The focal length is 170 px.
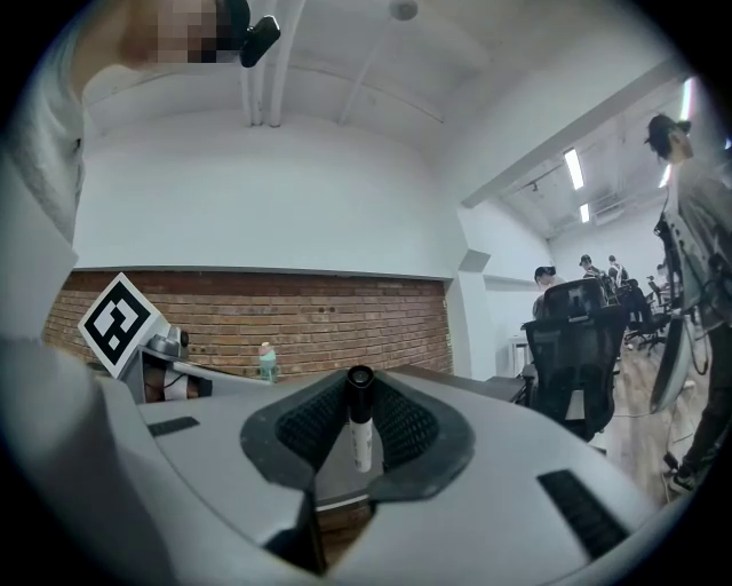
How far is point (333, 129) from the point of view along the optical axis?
1.335 meters

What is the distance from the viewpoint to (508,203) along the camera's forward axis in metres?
2.594

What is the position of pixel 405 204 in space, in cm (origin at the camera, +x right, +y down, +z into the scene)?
(36.7, -74.1, 141.9)

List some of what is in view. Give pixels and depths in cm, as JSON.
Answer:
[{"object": "marker", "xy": [360, 422], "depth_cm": 10.5}]

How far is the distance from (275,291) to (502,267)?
2.541m

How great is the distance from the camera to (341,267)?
1.062m

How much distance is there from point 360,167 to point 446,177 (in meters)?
0.938

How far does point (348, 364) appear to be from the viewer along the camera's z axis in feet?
3.520

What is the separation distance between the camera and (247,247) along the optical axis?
866mm

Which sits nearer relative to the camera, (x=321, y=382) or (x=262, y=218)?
(x=321, y=382)

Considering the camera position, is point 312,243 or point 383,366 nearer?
point 312,243

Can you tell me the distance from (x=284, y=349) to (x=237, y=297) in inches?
16.80

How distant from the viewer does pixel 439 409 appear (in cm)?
6.0

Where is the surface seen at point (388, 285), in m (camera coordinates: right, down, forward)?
(0.188, -0.021, 1.321)

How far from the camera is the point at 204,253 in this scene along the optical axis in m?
0.758

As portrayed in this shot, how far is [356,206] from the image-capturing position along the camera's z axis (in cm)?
121.1

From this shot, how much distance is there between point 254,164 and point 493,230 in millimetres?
2824

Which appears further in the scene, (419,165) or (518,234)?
(518,234)
